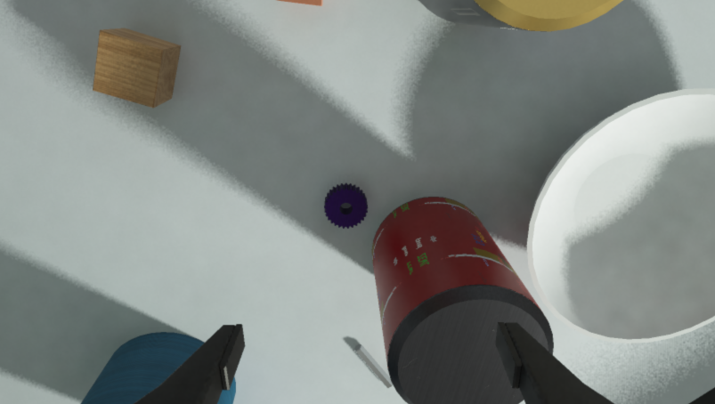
Seen from the camera, the bowl @ [644, 221] lies at a depth of thirty centimetres.
The cube @ [135, 67] and the can @ [449, 308] are nineteen centimetres apart.
From where the picture was taken, the cube @ [135, 67] is about twenty-three centimetres away.
In camera coordinates, the can @ [449, 308] has a depth of nineteen centimetres.
